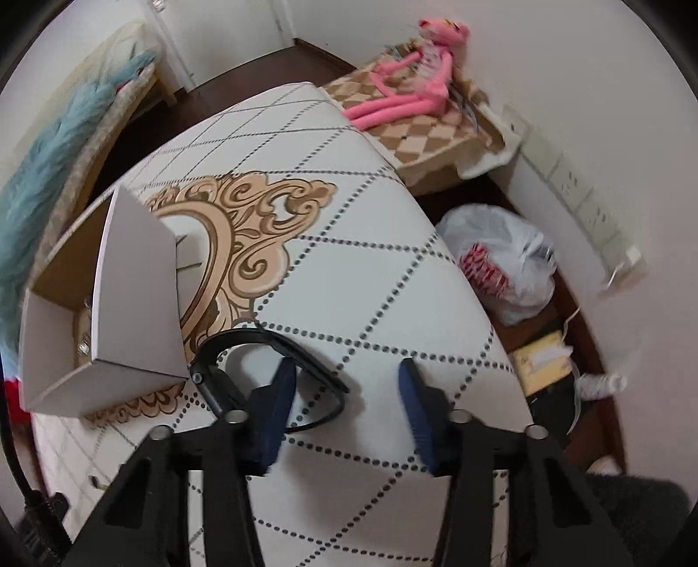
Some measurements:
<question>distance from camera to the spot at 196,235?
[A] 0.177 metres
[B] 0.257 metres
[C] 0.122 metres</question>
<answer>[A]</answer>
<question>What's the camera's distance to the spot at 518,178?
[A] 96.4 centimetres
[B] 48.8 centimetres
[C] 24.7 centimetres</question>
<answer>[B]</answer>
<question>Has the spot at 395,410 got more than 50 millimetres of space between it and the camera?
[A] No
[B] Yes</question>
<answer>[B]</answer>
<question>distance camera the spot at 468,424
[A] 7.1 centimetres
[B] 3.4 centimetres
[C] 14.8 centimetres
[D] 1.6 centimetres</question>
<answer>[A]</answer>
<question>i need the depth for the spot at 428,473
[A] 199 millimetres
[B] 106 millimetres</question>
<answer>[B]</answer>
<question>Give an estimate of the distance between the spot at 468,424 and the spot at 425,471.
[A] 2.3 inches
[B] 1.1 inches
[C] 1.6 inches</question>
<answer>[A]</answer>
